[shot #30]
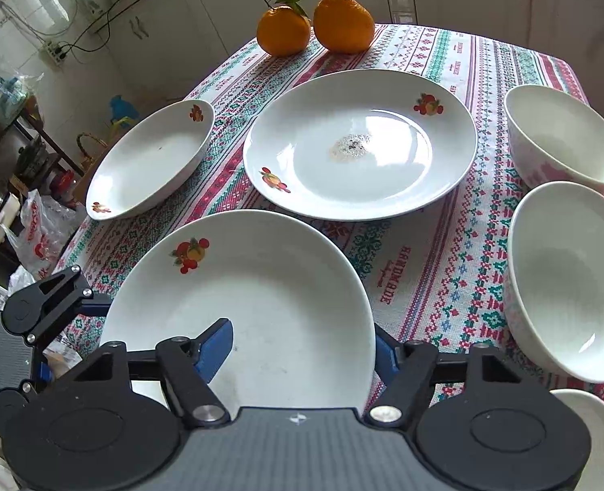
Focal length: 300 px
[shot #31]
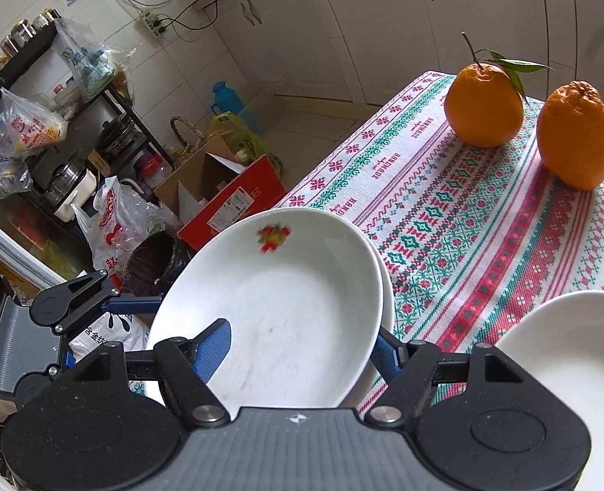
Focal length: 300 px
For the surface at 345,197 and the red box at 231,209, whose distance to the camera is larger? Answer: It would be the red box at 231,209.
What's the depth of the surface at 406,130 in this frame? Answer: Somewhere near 29.2 centimetres.
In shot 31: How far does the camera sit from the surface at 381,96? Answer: Estimated at 109.2 centimetres.
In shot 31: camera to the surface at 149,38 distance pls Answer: Looks like 113.8 centimetres.
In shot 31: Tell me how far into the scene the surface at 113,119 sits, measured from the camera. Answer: It's 121.2 centimetres away.
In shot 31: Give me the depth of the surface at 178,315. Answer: Roughly 20.8 centimetres.
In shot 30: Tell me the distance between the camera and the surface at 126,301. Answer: The depth is 16.9 centimetres.
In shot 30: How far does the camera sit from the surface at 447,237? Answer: Estimated at 18.1 centimetres.
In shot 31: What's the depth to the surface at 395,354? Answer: 10.0 centimetres.
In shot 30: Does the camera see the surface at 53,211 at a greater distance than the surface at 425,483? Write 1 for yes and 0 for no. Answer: 1
